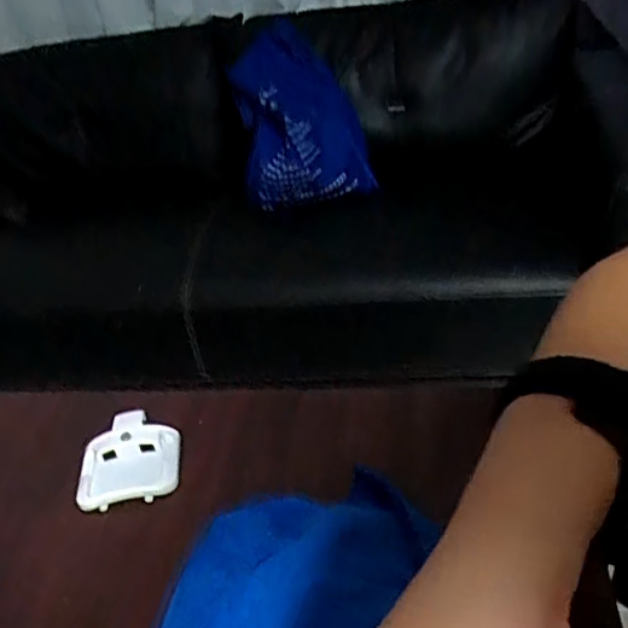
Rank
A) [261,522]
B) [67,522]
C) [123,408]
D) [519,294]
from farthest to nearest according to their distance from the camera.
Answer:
1. [519,294]
2. [123,408]
3. [67,522]
4. [261,522]

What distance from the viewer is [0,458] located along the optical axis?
512mm

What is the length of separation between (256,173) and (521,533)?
1311 mm

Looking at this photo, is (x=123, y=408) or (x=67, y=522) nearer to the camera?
(x=67, y=522)

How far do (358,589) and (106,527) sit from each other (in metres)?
0.198

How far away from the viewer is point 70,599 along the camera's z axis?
0.413 metres

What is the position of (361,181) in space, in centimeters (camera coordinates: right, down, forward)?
(10.7, -29.8, 152.9)

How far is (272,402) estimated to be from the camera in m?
0.505

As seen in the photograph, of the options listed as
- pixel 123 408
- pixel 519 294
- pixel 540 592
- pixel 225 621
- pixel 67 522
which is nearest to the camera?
pixel 540 592

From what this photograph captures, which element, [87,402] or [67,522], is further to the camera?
[87,402]

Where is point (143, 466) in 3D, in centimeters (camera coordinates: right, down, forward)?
(-12.2, 10.9, 48.0)

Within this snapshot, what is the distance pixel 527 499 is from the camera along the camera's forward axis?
0.224 m

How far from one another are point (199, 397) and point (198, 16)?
1336 mm

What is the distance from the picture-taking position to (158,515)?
1.500 feet

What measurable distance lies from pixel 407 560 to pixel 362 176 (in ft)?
4.038

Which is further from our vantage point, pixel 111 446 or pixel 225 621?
pixel 111 446

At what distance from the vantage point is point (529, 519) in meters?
0.220

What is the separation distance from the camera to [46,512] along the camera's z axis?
468 millimetres

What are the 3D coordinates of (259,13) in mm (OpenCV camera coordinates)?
(-122, -662, 1496)

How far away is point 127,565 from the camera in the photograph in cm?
42.7

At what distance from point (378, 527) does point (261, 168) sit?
1.161 metres

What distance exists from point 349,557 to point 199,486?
15.5 cm

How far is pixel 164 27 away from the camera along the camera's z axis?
66.67 inches
